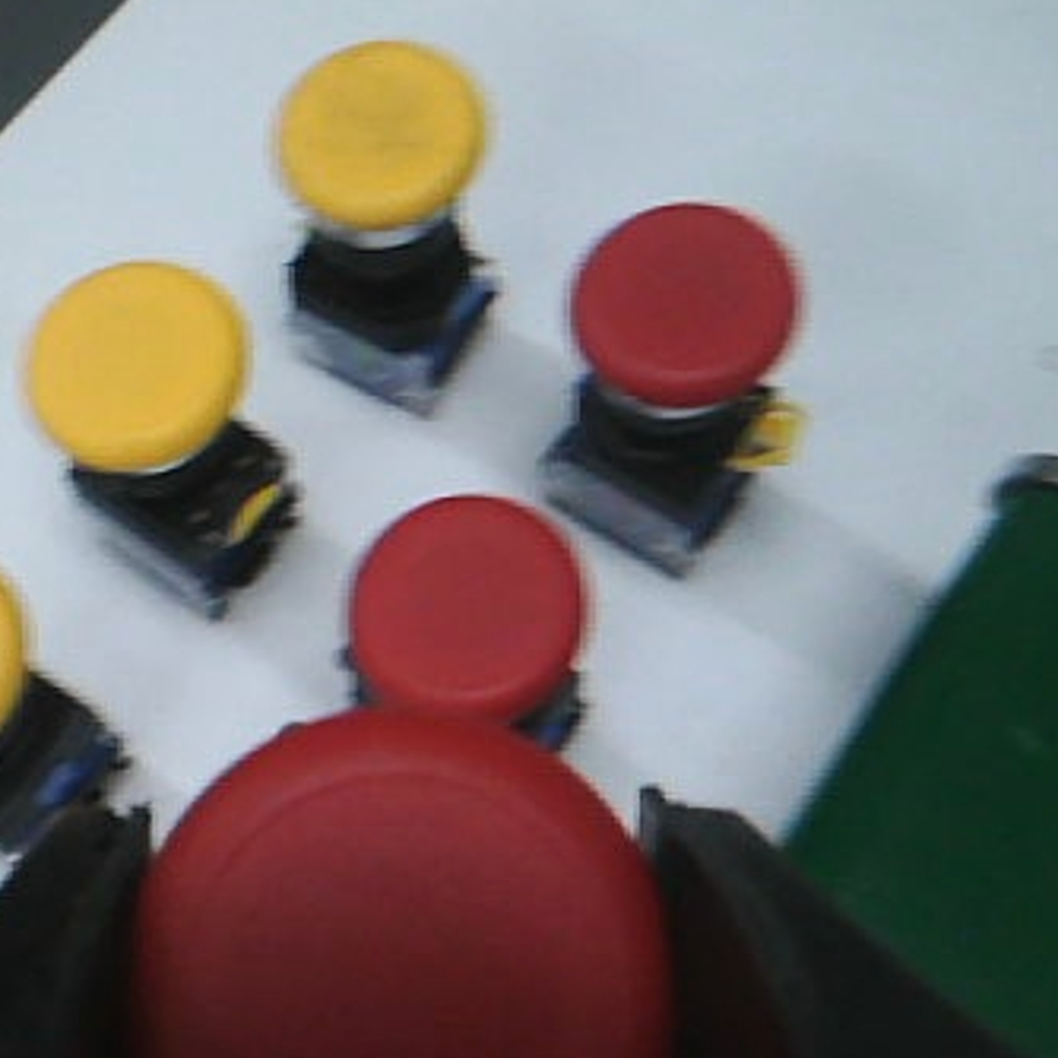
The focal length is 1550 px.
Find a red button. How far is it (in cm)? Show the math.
Location: (400, 1005)
Edge pixels: (134, 1007), (669, 1007)
Span in the image = 669 - 134 = 535 px
True span ≈ 3.6 cm
Distance from the camera = focal length * true span / span in the image = 1550 * 3.6 / 535 = 10.4 cm
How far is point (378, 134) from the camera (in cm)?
27.3
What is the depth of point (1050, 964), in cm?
22.0
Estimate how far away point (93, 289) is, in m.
0.264
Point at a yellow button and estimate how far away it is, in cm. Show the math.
Location: (378, 125)
Edge pixels: (280, 136), (483, 136)
Span in the image = 483 - 280 = 203 px
True span ≈ 3.6 cm
Distance from the camera = focal length * true span / span in the image = 1550 * 3.6 / 203 = 27.5 cm
